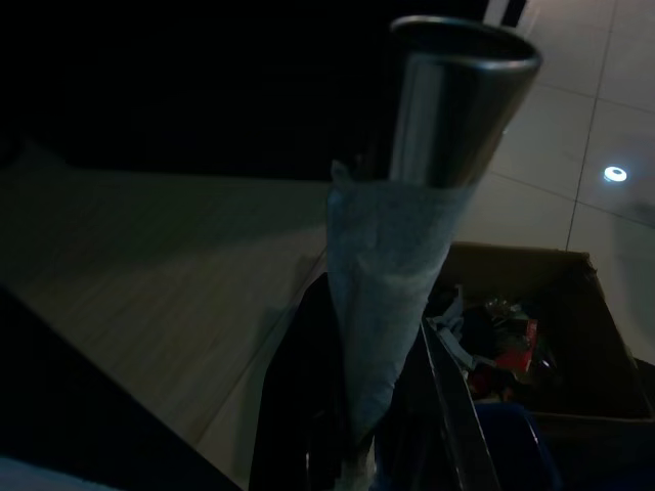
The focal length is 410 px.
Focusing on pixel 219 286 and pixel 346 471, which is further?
pixel 219 286

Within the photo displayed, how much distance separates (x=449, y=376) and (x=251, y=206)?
2.682 feet

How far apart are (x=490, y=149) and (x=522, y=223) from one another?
900 mm

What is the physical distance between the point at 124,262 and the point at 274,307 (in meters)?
0.309

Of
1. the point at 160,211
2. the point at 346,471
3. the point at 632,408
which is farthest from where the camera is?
the point at 160,211

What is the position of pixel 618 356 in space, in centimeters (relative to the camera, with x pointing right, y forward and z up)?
(38.7, 55.1, -14.3)

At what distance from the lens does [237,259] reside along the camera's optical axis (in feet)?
2.602

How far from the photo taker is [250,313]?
0.736 metres

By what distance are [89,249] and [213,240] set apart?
0.797 feet

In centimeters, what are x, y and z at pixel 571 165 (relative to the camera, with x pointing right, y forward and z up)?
(57.9, 98.4, 20.2)

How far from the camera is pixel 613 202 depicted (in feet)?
3.020

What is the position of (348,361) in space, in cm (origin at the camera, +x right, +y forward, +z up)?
(0.3, 6.5, -1.8)

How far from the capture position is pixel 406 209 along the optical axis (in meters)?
0.061

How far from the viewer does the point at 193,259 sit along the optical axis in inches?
31.18

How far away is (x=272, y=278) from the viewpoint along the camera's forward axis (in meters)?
0.774

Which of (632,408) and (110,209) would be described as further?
(110,209)

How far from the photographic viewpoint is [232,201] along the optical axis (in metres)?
0.863

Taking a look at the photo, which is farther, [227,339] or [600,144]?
[600,144]

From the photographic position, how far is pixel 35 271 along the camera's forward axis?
2.557ft

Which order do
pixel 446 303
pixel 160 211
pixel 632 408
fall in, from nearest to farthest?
pixel 632 408 < pixel 446 303 < pixel 160 211

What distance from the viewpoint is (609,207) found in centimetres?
91.0

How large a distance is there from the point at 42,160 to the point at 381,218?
3.573 ft
